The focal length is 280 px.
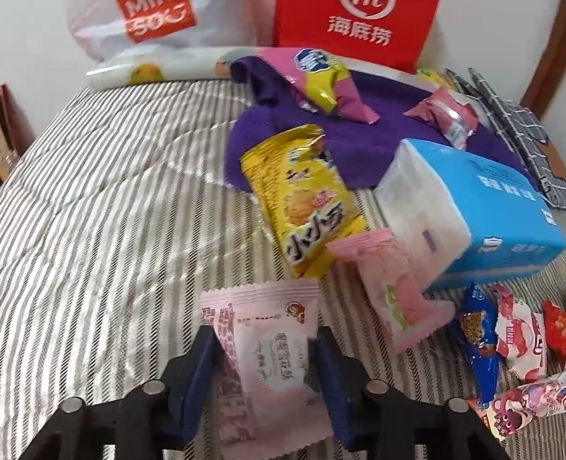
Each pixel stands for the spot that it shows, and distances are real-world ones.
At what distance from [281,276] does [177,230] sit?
6.8 cm

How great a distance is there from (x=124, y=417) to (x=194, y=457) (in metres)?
0.053

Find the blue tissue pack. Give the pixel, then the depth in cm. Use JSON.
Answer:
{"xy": [476, 214], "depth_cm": 12.3}

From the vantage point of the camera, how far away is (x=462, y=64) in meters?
0.460

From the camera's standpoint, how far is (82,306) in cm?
11.8

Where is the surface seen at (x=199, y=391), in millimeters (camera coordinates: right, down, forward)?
(-26, 51, 76)

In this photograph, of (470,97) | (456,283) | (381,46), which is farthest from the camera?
(470,97)

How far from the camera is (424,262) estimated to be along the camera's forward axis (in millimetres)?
150

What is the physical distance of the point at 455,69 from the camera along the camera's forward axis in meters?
0.472

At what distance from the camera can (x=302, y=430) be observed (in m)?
0.092

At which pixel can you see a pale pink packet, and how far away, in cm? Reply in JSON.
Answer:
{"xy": [262, 366], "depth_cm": 9.9}

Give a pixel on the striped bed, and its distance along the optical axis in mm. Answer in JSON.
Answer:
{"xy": [85, 218], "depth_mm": 156}

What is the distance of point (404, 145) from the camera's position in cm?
16.6

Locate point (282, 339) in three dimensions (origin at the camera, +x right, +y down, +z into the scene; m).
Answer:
(0.000, 0.043, 0.105)

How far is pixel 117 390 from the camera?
9.5 cm

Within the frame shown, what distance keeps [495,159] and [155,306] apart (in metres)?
0.404

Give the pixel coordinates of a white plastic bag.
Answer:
(149, 2)

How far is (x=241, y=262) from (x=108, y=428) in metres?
0.109

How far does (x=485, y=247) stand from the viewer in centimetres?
11.9

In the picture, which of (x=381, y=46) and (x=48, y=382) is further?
(x=381, y=46)

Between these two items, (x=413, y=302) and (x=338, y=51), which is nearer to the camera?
(x=413, y=302)

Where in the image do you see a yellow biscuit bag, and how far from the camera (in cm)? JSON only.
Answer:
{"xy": [306, 200], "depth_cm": 13.7}
